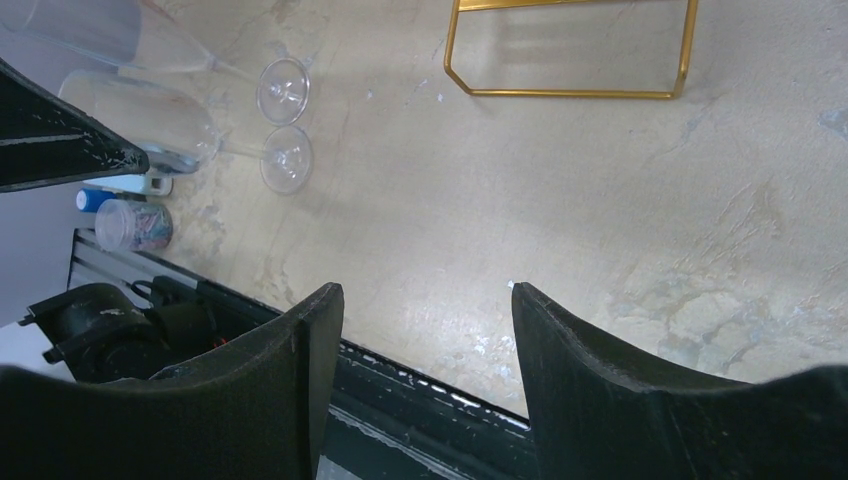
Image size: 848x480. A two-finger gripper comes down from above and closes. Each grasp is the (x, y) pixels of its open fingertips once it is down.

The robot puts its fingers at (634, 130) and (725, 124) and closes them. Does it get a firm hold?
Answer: No

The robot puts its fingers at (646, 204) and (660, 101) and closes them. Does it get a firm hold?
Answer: No

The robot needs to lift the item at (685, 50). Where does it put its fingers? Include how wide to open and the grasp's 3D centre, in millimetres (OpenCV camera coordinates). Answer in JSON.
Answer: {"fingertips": [[657, 73], [705, 72]], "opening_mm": 27, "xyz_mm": [158, -111, 272]}

